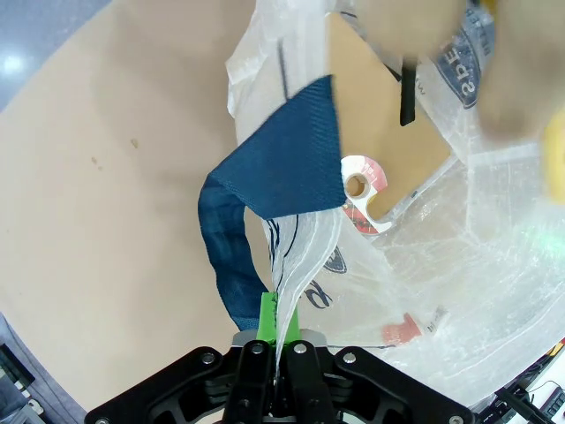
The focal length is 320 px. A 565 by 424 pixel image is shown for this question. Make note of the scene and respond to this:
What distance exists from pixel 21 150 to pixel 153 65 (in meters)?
0.205

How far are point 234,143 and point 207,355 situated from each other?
284 mm

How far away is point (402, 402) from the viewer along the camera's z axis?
79mm

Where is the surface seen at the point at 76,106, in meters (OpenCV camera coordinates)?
(-0.240, -0.135, 0.317)

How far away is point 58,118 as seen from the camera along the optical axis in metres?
0.316

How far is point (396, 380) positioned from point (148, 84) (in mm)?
366

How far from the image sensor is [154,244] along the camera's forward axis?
0.356 meters

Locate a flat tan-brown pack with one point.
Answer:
(375, 124)

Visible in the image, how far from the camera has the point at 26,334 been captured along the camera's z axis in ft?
1.131

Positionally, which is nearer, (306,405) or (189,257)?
(306,405)

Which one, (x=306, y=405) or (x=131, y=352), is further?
(x=131, y=352)

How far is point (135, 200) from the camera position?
34.6 cm

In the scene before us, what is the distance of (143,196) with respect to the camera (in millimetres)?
346

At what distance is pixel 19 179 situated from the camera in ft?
1.042

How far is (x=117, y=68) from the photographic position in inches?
12.53

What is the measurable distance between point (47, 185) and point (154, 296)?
0.195 meters

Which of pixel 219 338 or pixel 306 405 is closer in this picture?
pixel 306 405

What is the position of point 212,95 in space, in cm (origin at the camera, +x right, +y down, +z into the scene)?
(-7.2, -13.9, 34.1)
